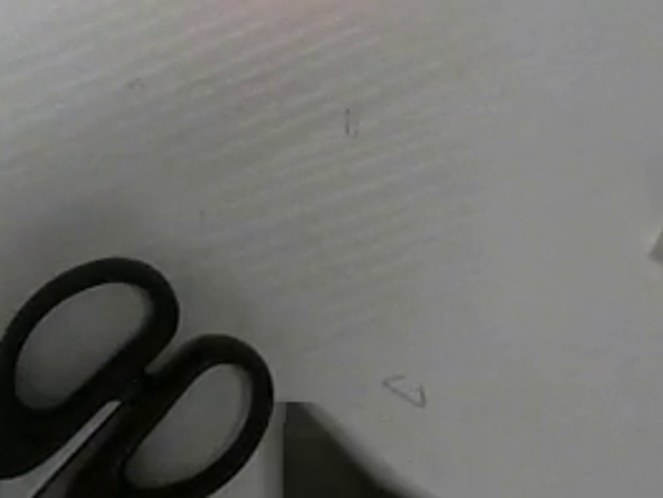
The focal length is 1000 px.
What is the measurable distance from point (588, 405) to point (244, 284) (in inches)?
3.75

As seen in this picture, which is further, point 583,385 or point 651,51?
point 583,385

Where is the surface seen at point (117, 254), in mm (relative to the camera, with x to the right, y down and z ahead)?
(-48, 1, 220)

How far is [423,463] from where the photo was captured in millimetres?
255

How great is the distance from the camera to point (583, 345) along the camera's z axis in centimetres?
25.6

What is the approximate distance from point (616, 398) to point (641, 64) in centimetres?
8.2

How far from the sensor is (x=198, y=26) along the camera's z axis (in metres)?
0.210

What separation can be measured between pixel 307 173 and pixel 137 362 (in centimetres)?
5.8

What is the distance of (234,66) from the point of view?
215 millimetres

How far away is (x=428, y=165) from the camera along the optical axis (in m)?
0.232

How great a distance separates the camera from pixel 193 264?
225 mm

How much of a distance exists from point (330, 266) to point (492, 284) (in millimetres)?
40

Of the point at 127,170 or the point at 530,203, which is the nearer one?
the point at 127,170

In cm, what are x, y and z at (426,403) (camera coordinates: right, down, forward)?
(2.3, 3.8, 25.0)

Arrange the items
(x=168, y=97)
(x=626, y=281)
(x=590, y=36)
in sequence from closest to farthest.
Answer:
(x=168, y=97)
(x=590, y=36)
(x=626, y=281)

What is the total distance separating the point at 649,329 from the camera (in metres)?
0.259

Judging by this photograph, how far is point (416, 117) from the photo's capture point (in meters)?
0.228

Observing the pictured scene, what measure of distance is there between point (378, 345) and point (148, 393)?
56mm

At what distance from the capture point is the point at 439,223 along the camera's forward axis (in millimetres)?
237

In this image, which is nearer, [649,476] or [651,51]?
[651,51]

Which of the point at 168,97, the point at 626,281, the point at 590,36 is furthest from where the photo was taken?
the point at 626,281

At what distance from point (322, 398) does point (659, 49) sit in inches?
4.29

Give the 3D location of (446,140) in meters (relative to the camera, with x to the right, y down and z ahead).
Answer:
(0.025, -0.024, 0.232)
